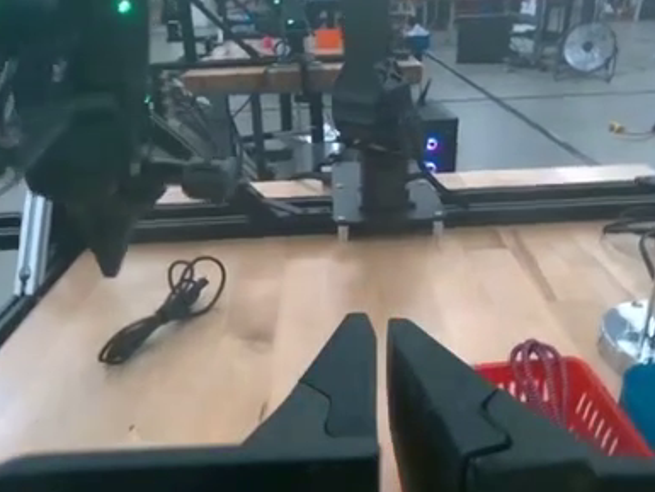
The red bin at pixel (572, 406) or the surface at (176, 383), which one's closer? the red bin at pixel (572, 406)
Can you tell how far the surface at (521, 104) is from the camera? 4424 mm
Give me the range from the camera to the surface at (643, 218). 611 mm
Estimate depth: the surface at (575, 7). 4945 mm
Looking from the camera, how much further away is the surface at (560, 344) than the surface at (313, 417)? 363 mm
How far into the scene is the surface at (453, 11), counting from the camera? 5032 mm
